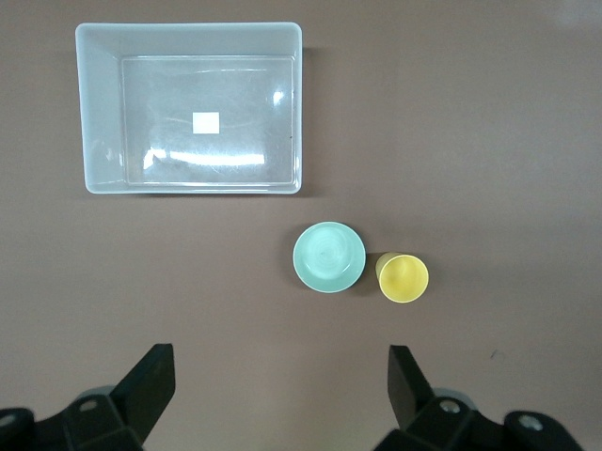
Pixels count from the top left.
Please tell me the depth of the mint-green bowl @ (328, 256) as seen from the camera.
64.6cm
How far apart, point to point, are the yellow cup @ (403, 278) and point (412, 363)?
47.8cm
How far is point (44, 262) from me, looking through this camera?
64.9cm
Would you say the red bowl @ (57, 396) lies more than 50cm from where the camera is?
red bowl not visible
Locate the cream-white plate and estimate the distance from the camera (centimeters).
not in frame
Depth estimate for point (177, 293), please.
65.6cm
